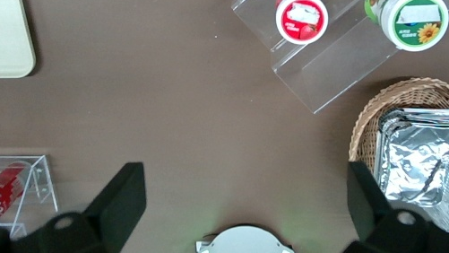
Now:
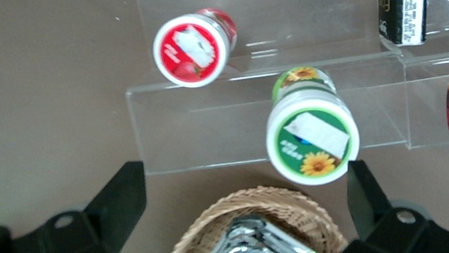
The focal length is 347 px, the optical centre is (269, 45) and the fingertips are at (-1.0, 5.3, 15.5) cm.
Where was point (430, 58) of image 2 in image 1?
out of view
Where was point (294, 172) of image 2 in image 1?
[416, 45]
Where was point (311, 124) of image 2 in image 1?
[411, 11]
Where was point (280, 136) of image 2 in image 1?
[396, 29]
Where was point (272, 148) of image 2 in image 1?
[396, 39]
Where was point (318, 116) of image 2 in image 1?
[412, 4]
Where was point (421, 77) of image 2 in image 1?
out of view
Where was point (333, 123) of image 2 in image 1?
[424, 2]
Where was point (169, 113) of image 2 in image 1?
[303, 69]
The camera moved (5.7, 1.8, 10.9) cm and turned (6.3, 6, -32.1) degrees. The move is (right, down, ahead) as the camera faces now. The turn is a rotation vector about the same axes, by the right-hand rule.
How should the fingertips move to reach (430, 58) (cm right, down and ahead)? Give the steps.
In image 1: out of view, so can't triangulate
Depth ≈ 27.8 cm
Right of the camera = (x − centre x) × depth ÷ focal length = (430 − 269) × 27.8 ÷ 347 = 12.9 cm
Down from the camera = (y − centre y) × depth ÷ focal length = (58 − 45) × 27.8 ÷ 347 = 1.0 cm
Offset = (right, down, depth) − fingertips = (12.9, 1.0, 27.8) − (-1.0, 5.3, 15.5) = (13.9, -4.3, 12.3) cm
Between the fingers? no
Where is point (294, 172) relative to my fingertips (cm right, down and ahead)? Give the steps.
In image 1: (416, 45)
Lens distortion: small
With the camera's turn undone = (416, 45) rotated by (-6.3, -6, 32.1) degrees = (347, 148)
Shift in x = 347 − 294 = 53 px
Pixels from centre = 347 − 269 = 78 px
Depth = (focal length × move right − pixels from centre × move ahead) ÷ shift = (347 × 5.7 − 78 × 10.9) ÷ 53 = (1977.9 − 850.2) ÷ 53 = 1127.7 ÷ 53 = 21.3 cm
Right of the camera = (x − centre x) × depth ÷ focal length = (294 − 269) × 21.3 ÷ 347 = 1.5 cm
Down from the camera = (y − centre y) × depth ÷ focal length = (172 − 45) × 21.3 ÷ 347 = 7.8 cm
Offset = (right, down, depth) − fingertips = (1.5, 7.8, 21.3) − (-1.0, 5.3, 15.5) = (2.5, 2.5, 5.8) cm
Between the fingers? no
